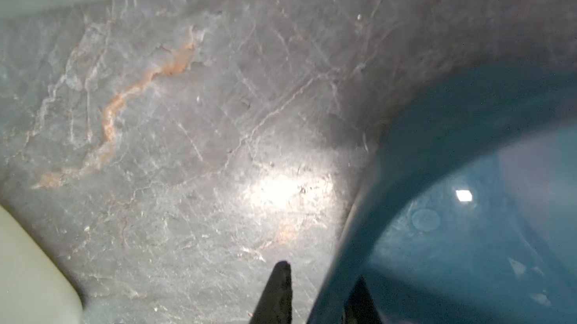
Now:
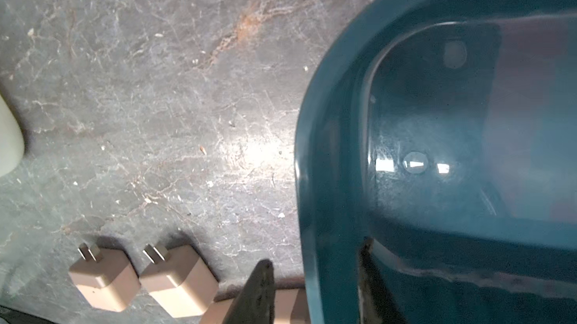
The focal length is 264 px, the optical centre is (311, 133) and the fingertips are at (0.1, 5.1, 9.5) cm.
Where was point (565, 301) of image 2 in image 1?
out of view
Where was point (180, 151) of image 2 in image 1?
[229, 315]
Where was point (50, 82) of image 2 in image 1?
[105, 262]
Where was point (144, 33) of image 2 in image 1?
[191, 234]
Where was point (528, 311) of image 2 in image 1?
out of view
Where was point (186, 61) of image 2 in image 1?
[231, 254]
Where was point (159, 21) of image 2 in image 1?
[204, 227]
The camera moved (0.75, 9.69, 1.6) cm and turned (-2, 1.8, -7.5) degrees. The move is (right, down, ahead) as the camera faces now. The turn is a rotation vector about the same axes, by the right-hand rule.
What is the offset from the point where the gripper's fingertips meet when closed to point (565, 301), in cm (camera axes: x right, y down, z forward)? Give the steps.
Match in image 1: out of view, so can't triangulate
Depth: about 13.9 cm
Right of the camera: about 13.4 cm
Down from the camera: about 8.3 cm
Offset = (right, down, depth) - fingertips = (13.4, 8.3, 13.9) - (0.1, 5.1, 9.5) = (13.3, 3.2, 4.4) cm
Between the fingers? no
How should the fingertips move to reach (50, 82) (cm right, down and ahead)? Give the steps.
Match in image 1: (105, 262)
Lens distortion: small, but non-square pixels can throw off triangulation
Depth: about 18.4 cm
Right of the camera: about -18.3 cm
Down from the camera: about -3.4 cm
Offset = (right, down, depth) - fingertips = (-18.3, -3.4, 18.4) - (0.1, 5.1, 9.5) = (-18.4, -8.5, 8.9) cm
Between the fingers? no
